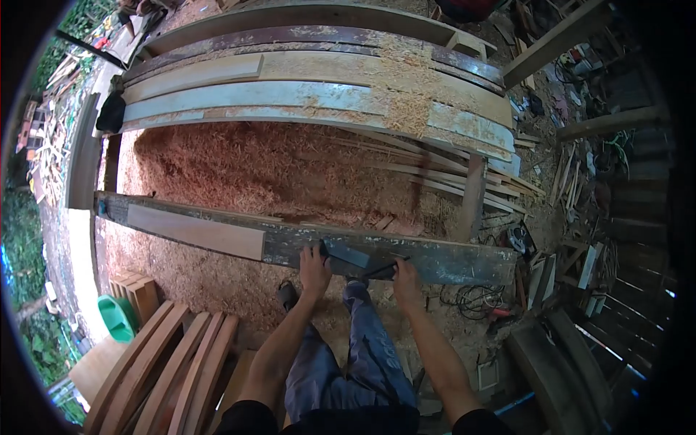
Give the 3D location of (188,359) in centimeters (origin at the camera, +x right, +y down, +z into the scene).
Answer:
(-85.9, 78.7, 83.1)

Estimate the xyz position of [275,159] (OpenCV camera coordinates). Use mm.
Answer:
(-298, -260, 937)

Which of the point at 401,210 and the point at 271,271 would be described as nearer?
the point at 401,210

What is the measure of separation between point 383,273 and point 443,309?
87.1cm

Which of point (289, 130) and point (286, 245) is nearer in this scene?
point (286, 245)

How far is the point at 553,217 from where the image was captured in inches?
47.09

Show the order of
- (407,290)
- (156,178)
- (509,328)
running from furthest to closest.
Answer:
(509,328)
(156,178)
(407,290)

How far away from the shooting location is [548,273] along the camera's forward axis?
39.51 inches

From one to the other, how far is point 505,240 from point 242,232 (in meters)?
1.436

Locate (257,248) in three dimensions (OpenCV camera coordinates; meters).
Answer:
(-0.245, 0.088, 0.607)

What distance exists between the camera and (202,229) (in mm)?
614

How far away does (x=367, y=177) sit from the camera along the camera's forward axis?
3.311 ft

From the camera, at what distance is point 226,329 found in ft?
3.568

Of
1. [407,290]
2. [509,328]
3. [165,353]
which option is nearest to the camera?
[407,290]

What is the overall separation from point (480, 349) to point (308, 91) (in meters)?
1.876

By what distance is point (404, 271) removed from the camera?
1.751 feet

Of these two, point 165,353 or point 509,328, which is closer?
point 165,353

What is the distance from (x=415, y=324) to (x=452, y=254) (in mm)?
297

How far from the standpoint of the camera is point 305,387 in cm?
45.5

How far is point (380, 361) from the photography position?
1.630ft

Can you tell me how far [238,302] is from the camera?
3.970ft

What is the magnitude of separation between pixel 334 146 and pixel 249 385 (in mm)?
922

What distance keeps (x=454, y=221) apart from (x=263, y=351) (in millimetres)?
1161
